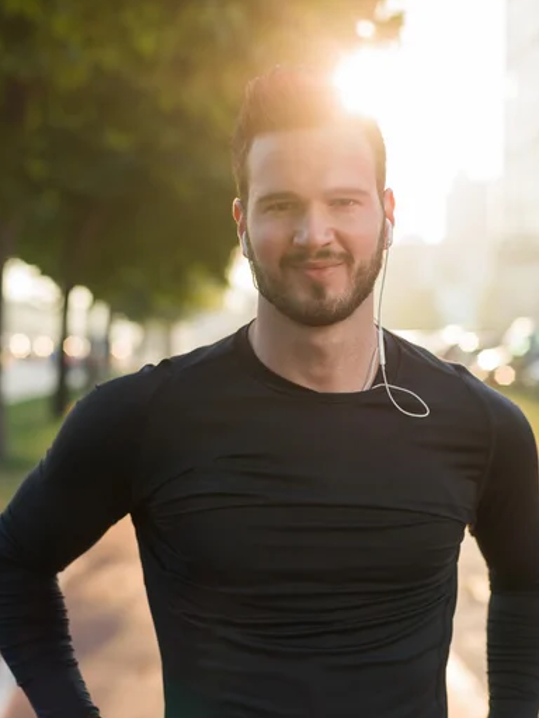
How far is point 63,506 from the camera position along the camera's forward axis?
2.15 m

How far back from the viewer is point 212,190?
71.4ft

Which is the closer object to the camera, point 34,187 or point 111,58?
point 111,58

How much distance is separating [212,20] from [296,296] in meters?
8.44

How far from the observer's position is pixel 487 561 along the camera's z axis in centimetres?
234

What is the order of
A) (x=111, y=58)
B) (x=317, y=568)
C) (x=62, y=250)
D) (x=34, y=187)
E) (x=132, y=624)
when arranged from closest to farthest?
(x=317, y=568) → (x=132, y=624) → (x=111, y=58) → (x=34, y=187) → (x=62, y=250)

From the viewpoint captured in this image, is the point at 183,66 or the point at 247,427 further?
the point at 183,66

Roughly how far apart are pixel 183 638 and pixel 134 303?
41.4 m

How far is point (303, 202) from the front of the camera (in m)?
2.06

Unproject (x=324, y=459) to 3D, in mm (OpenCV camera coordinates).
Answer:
(92, 167, 2026)

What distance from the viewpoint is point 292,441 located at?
6.69 feet

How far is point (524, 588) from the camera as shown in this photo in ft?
7.70

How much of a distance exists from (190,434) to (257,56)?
929 cm

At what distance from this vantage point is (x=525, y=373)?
34206mm

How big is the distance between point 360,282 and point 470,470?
15.4 inches

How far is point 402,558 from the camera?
2.02 meters

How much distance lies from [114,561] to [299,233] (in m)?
8.36

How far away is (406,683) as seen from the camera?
6.60ft

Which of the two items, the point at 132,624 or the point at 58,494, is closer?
the point at 58,494

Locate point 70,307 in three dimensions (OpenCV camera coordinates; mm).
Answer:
(-4115, -1061, 25375)

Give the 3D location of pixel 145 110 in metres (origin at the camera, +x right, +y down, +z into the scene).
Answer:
(-1.59, -3.19, 15.73)

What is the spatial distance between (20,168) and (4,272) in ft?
8.61

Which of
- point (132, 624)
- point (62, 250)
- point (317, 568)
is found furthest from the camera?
point (62, 250)
